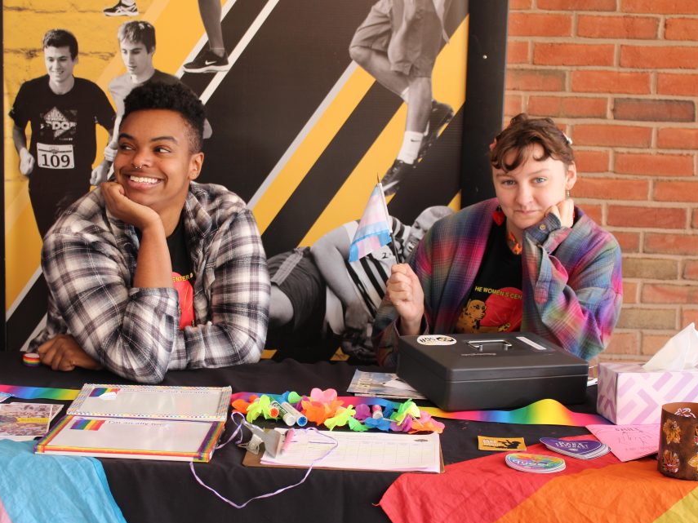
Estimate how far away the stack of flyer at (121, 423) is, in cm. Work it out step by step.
Opposite edges: (57, 424), (224, 428)
Physical size across the line of sight ~ 32.5 cm
Size in the image = sqrt((224 - 57)**2 + (428 - 424)**2) = 167 px
Focal length ~ 750 px
Distance from the camera = focal length * physical size / size in the image = 750 * 32.5 / 167 = 146.0 cm
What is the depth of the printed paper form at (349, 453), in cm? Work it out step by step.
Opposite edges: (264, 453), (441, 459)
Physical size across the line of sight ~ 31.8 cm
Size in the image = sqrt((441 - 264)**2 + (459 - 453)**2) = 177 px
Distance from the camera = focal length * physical size / size in the image = 750 * 31.8 / 177 = 134.7 cm
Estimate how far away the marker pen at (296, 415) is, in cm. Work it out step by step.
Opposite edges: (280, 403), (306, 425)
Physical size across the line of sight ~ 6.5 cm
Size in the image = sqrt((306 - 280)**2 + (425 - 403)**2) = 34 px
Distance from the camera = focal length * physical size / size in the image = 750 * 6.5 / 34 = 143.4 cm
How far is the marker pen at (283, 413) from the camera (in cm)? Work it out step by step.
Opposite edges: (272, 403), (296, 421)
Physical size across the line of sight ~ 5.8 cm
Size in the image = sqrt((296 - 272)**2 + (421 - 403)**2) = 30 px
Distance from the camera = focal length * physical size / size in the image = 750 * 5.8 / 30 = 145.0 cm
